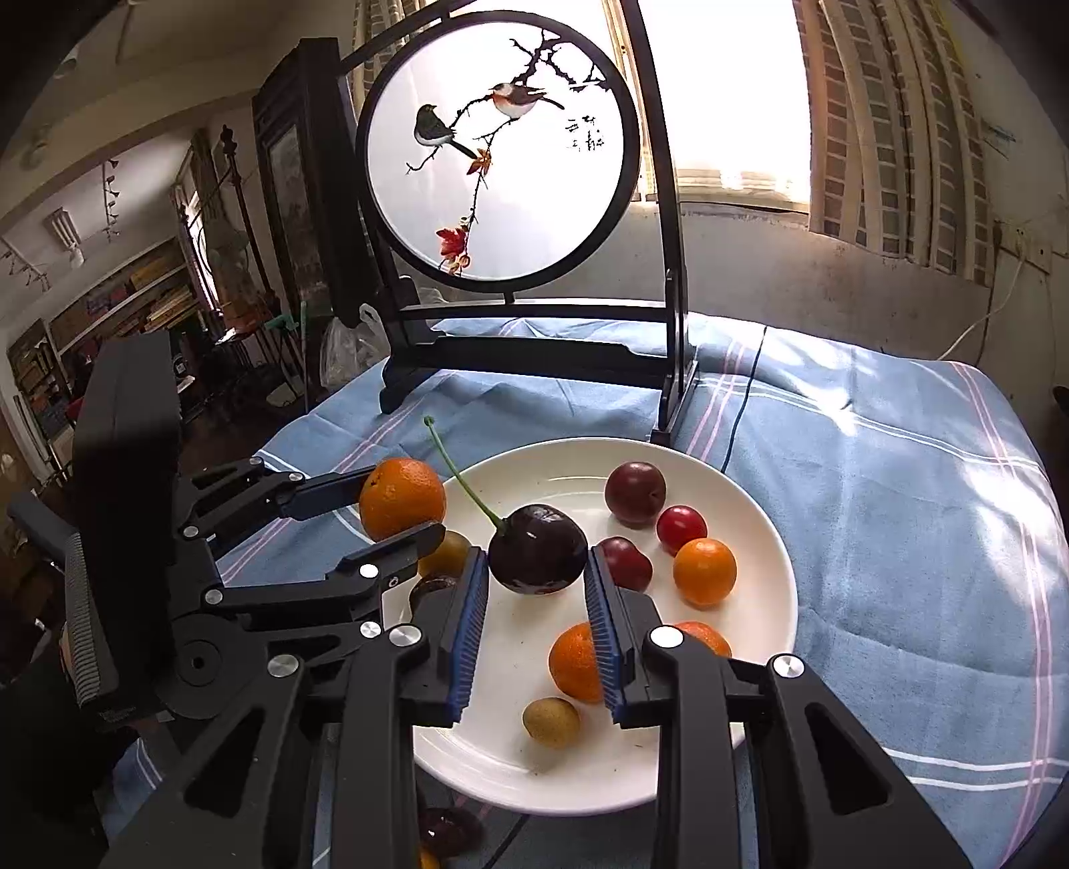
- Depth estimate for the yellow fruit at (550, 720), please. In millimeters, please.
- 162 millimeters
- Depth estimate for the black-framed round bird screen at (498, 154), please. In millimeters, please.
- 300 millimeters
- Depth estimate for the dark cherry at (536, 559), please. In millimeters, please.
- 116 millimeters
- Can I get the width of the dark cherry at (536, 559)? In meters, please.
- 0.030 meters
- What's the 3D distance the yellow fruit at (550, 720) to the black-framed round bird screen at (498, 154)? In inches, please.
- 16.5 inches
